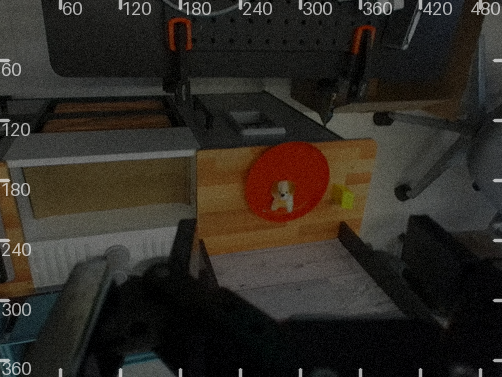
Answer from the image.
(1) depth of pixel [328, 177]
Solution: 78.7 cm
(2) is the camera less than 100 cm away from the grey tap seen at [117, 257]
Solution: yes
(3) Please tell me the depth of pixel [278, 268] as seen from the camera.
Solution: 80.0 cm
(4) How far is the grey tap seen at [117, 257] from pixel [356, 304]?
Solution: 45.8 cm
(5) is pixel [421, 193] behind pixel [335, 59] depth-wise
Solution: yes
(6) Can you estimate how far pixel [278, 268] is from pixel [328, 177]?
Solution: 21.5 cm
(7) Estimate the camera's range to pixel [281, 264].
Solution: 81.0 cm
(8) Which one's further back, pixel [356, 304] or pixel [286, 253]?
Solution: pixel [286, 253]
